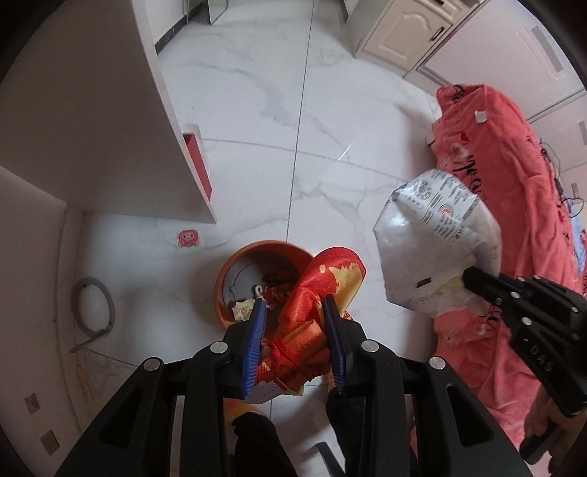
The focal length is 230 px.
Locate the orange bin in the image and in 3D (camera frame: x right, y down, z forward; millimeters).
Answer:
[256,279], at (-100, 77, 639)

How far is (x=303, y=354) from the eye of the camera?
3.53 inches

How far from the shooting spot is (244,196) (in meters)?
0.676

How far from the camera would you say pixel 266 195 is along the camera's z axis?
69.1 cm

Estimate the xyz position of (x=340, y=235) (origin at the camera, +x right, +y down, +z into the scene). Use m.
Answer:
(0.160, -0.055, 0.726)

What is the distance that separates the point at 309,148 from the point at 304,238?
32.9 cm

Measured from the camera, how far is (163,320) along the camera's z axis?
580 mm

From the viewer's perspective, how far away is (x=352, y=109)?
2.663 ft

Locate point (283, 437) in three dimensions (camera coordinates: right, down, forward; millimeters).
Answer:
(-29, 657, 604)

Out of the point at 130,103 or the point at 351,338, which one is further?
the point at 130,103

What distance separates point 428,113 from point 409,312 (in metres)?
1.108

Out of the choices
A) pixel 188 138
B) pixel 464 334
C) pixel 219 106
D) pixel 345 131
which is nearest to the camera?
pixel 188 138

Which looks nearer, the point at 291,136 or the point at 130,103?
the point at 130,103

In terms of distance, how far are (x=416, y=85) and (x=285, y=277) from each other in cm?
143.1

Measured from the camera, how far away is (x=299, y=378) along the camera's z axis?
0.291ft

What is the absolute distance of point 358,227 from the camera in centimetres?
74.3

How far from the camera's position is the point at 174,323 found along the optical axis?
58.8 cm

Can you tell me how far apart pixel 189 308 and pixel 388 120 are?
1.114m
